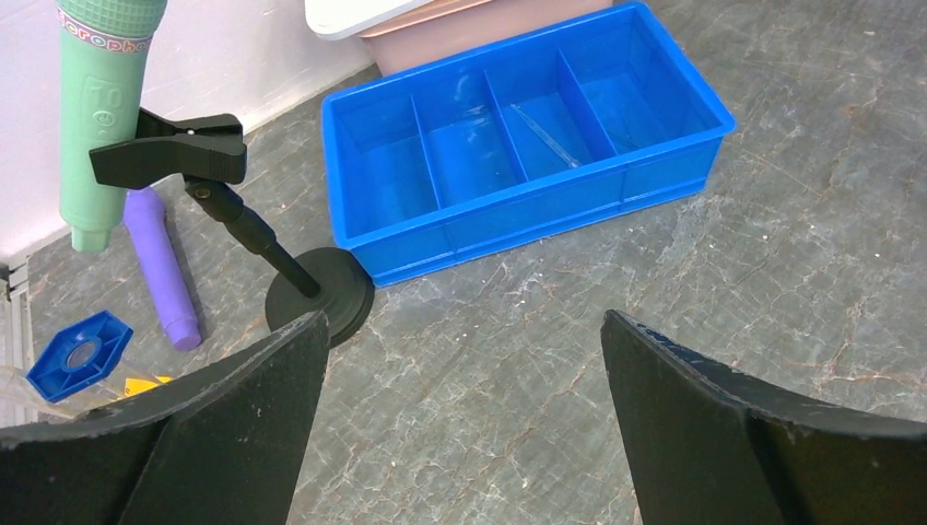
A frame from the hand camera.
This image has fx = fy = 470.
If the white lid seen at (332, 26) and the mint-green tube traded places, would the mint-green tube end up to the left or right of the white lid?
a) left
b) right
b
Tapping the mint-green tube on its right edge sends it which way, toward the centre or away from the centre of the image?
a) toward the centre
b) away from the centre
b
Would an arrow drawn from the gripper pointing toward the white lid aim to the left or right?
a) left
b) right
a
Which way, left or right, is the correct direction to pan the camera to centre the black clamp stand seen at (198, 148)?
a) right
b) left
b
